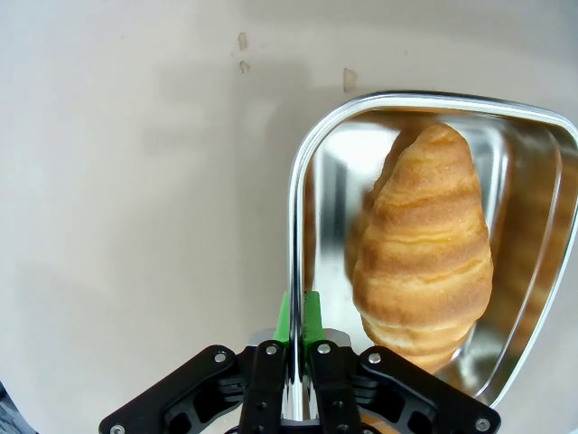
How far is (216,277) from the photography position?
186 millimetres

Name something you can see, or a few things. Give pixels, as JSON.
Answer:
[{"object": "shiny steel airtight container", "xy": [297, 172]}]

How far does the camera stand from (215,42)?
147 mm

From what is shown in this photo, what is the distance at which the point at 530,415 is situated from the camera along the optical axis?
241 millimetres

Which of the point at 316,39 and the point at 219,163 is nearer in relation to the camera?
the point at 316,39

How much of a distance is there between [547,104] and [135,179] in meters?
0.254

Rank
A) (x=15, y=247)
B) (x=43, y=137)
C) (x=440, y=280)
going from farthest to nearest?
1. (x=15, y=247)
2. (x=43, y=137)
3. (x=440, y=280)

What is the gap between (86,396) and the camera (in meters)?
0.230

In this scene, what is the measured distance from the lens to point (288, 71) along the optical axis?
0.497 ft

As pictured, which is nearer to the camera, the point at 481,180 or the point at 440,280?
the point at 440,280

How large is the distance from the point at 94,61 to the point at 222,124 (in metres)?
0.088

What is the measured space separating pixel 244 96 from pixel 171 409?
0.459 feet

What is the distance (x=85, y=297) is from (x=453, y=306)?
0.744ft

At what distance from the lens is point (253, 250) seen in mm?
181

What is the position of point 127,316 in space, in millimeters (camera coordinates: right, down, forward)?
(-109, 64, 198)

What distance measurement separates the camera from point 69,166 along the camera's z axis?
0.166 metres

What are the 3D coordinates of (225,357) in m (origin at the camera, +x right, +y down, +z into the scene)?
(-0.021, 0.045, 0.100)

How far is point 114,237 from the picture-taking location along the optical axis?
180 millimetres
